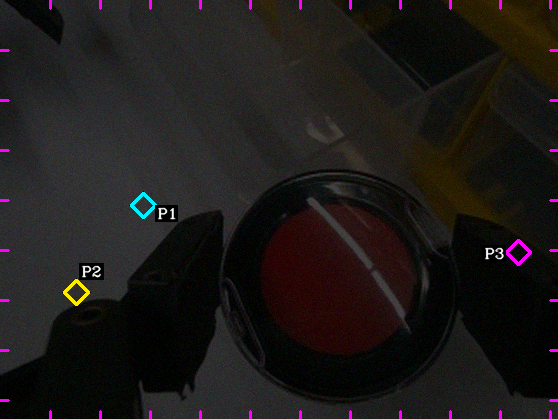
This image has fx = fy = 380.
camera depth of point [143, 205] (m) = 0.245
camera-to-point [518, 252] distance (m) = 0.073
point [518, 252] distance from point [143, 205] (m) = 0.218
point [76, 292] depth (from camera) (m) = 0.224
